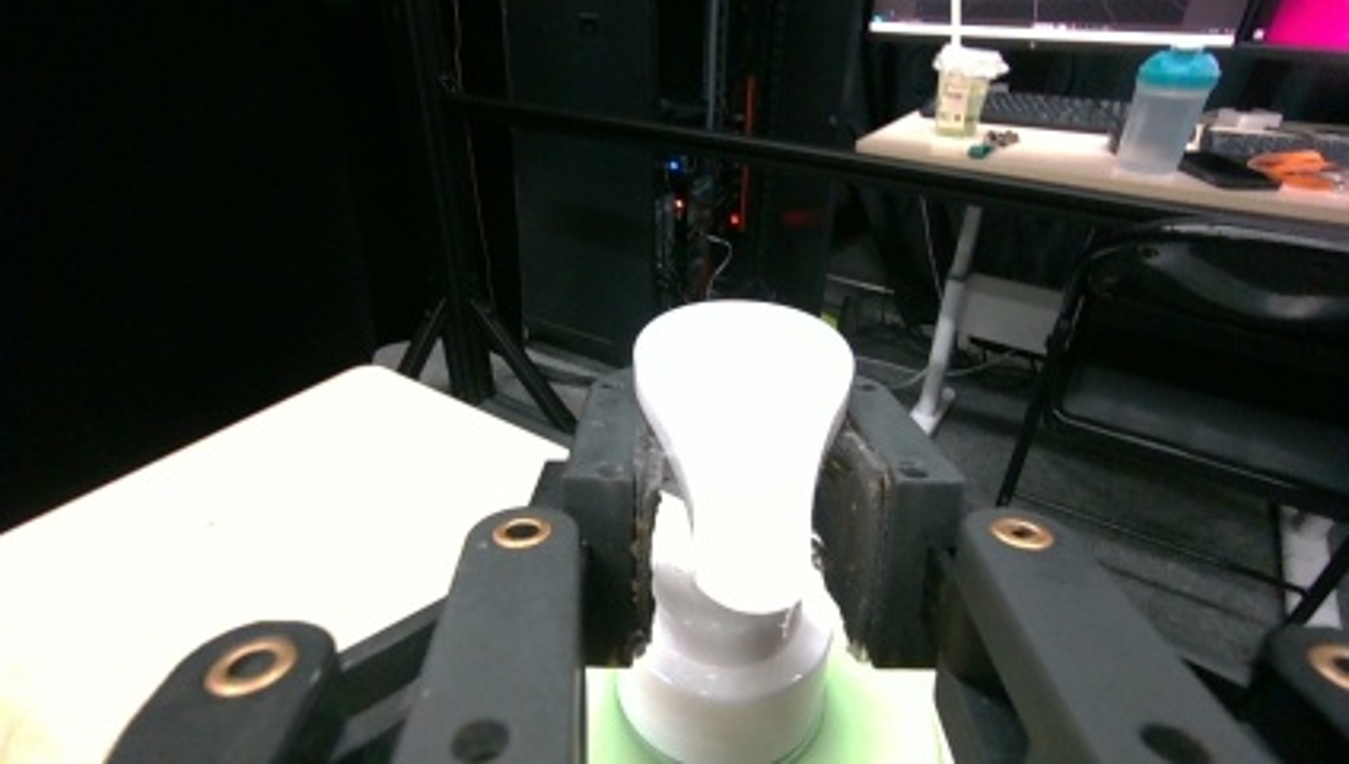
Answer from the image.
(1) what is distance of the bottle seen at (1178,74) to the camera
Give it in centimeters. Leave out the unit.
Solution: 88
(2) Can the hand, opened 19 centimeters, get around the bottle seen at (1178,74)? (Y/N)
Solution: Y
